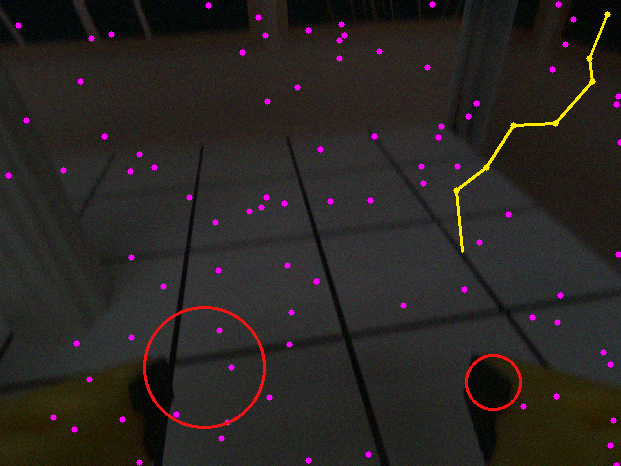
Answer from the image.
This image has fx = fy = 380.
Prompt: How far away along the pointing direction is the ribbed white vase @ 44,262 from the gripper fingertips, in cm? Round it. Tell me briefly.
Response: Still 10 cm.

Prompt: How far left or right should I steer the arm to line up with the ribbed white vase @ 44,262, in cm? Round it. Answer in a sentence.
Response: That's 14 cm to the left.

